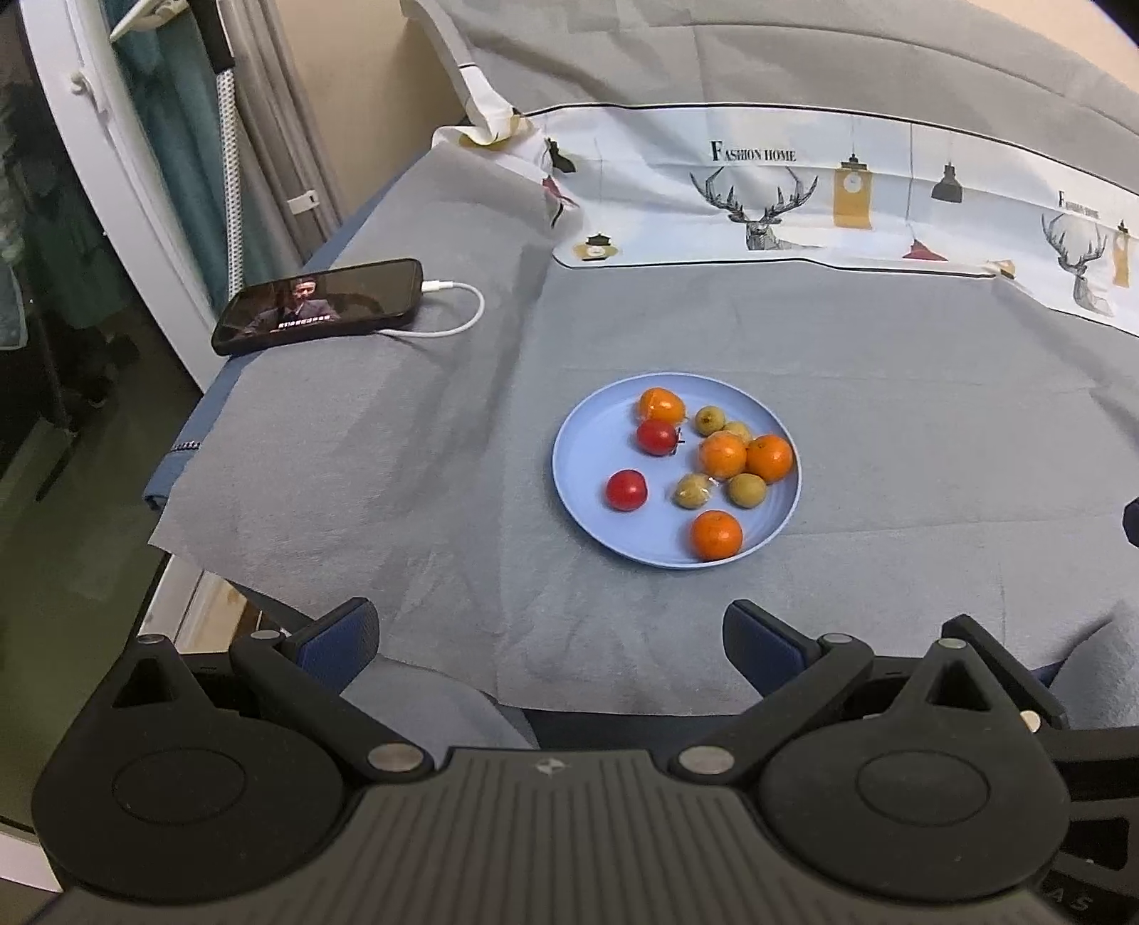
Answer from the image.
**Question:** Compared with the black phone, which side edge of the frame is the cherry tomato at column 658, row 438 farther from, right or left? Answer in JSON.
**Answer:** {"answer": "left"}

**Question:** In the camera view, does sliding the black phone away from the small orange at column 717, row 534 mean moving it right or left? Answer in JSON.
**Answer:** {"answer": "left"}

